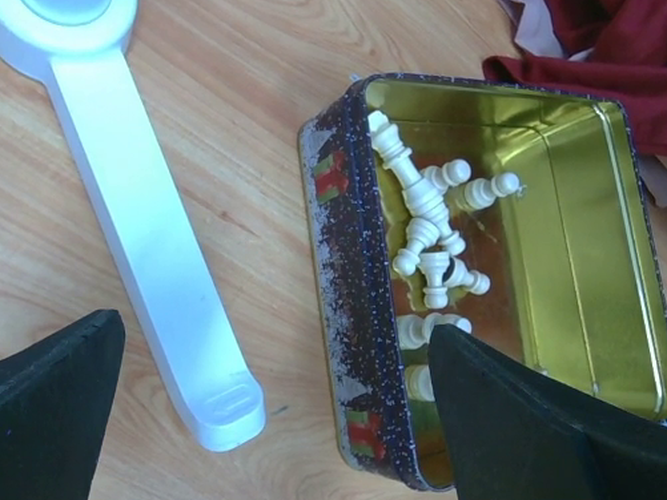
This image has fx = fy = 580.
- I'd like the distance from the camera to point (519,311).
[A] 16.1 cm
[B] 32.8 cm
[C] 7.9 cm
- [B] 32.8 cm
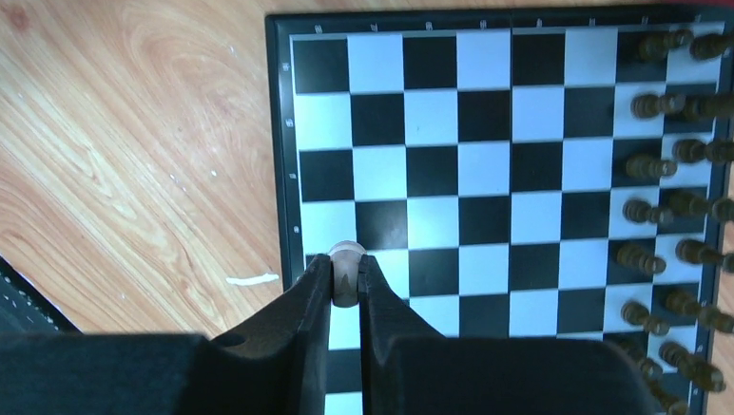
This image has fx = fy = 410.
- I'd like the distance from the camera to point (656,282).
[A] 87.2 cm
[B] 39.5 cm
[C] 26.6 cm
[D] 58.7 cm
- [C] 26.6 cm
